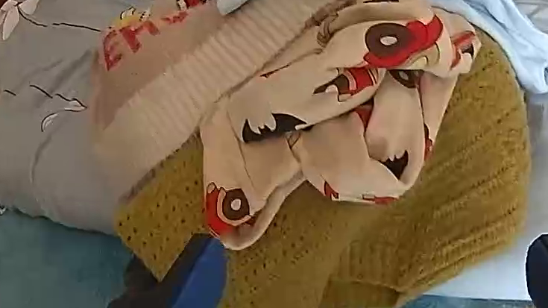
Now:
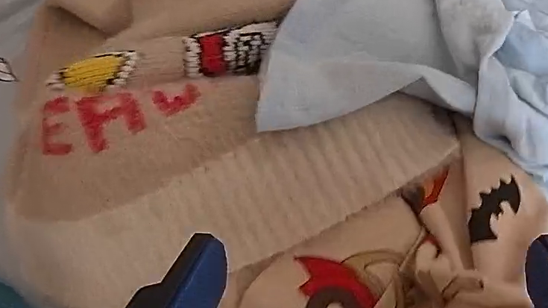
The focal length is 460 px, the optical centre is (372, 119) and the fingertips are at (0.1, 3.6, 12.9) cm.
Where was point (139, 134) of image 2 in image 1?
[157, 35]
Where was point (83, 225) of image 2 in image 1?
[137, 98]
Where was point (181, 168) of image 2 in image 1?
[186, 49]
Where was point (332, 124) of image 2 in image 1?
out of view
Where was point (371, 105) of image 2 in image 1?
out of view
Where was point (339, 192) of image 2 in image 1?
[278, 32]
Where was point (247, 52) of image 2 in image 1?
out of view
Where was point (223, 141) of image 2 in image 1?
[207, 30]
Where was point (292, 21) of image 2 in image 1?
out of view
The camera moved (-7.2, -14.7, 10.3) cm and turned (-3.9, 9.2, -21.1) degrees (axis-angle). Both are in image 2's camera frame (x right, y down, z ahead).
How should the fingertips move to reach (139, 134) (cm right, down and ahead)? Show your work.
In image 1: (157, 35)
Lens distortion: too large to triangulate
Depth ~ 17.4 cm
Right of the camera ~ -9.7 cm
Down from the camera ~ 0.6 cm
Offset = (right, down, depth) - fingertips = (-9.7, 0.6, 17.4) - (0.1, 3.6, 12.9) = (-9.8, -3.0, 4.5) cm
Between the fingers? no
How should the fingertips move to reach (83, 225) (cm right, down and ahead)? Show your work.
In image 1: (137, 98)
Lens distortion: too large to triangulate
Depth ~ 17.4 cm
Right of the camera ~ -13.1 cm
Down from the camera ~ 4.8 cm
Offset = (right, down, depth) - fingertips = (-13.1, 4.8, 17.4) - (0.1, 3.6, 12.9) = (-13.2, 1.2, 4.5) cm
Between the fingers? no
